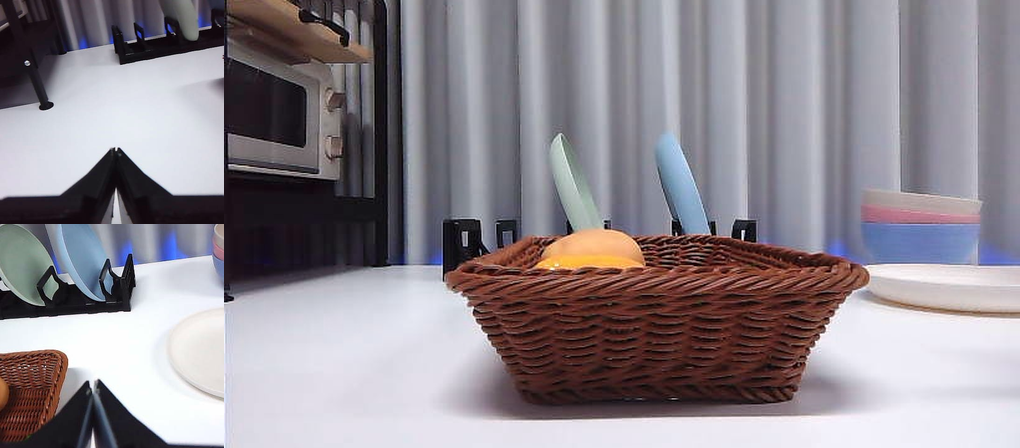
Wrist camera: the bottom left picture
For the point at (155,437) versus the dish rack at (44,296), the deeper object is the dish rack at (44,296).
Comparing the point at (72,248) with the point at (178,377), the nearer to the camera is the point at (178,377).
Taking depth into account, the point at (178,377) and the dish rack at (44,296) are three hundred forty-nine millimetres apart.
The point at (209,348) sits four hundred seventy-three millimetres from the camera.
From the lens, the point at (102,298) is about six hundred thirteen millimetres away.
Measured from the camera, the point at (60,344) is five hundred fifty-five millimetres away.
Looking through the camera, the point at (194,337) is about four hundred ninety-four millimetres away.
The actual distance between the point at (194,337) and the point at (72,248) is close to three hundred five millimetres.
